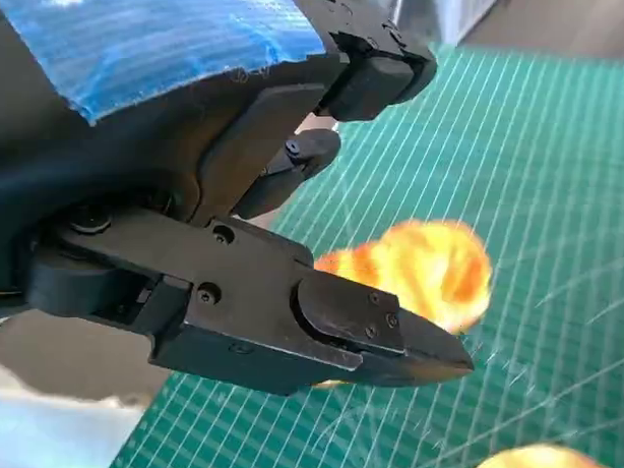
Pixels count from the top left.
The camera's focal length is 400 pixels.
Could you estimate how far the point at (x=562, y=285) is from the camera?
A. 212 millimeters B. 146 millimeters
A
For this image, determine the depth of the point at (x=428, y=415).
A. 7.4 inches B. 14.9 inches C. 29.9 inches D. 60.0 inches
A
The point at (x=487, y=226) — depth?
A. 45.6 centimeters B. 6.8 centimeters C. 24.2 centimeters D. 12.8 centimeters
C
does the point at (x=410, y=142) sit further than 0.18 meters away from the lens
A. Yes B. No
A
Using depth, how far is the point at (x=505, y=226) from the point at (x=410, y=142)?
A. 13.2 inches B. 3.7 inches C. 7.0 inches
B
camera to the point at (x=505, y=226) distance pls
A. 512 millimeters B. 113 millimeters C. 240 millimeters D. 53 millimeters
C
